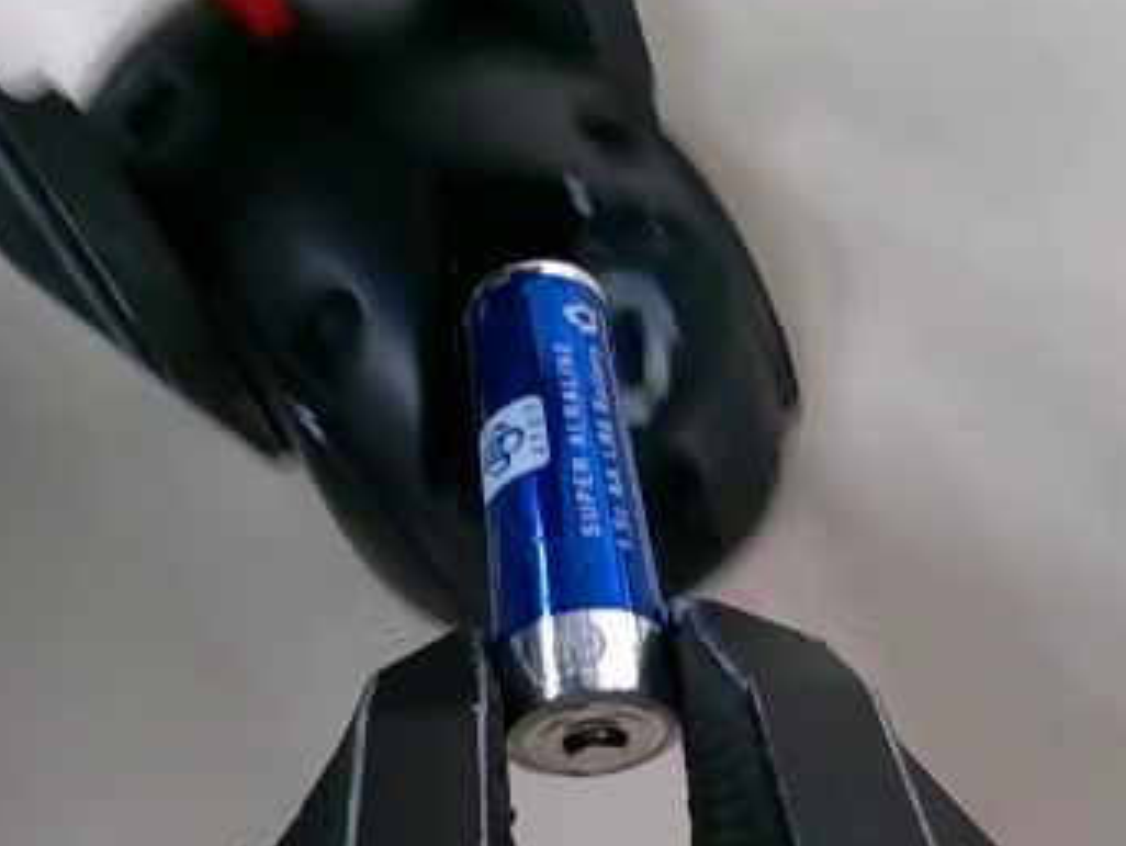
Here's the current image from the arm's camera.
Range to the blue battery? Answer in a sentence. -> The estimated depth of the blue battery from the camera is 10.8 centimetres.
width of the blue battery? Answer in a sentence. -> The blue battery is roughly 1.3 centimetres across.
